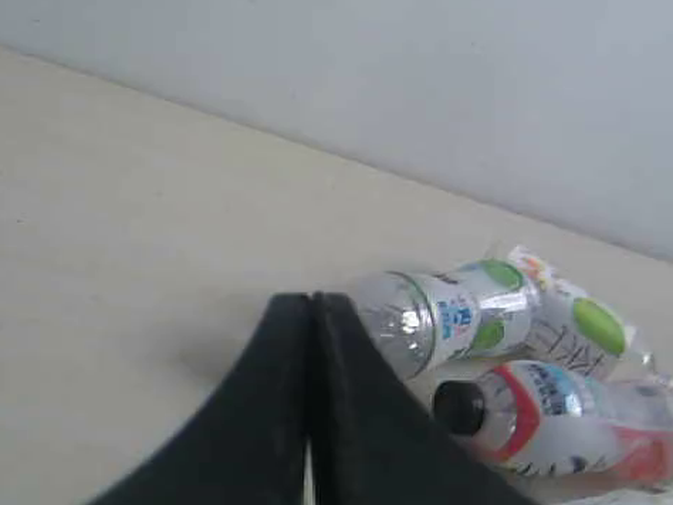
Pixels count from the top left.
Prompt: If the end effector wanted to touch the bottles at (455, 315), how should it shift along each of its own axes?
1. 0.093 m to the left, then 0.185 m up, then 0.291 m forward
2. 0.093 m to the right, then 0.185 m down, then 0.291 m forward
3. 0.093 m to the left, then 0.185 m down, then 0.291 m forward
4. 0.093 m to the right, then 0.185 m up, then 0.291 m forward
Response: 2. 0.093 m to the right, then 0.185 m down, then 0.291 m forward

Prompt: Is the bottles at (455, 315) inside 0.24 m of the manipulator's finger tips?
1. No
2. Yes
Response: 1. No

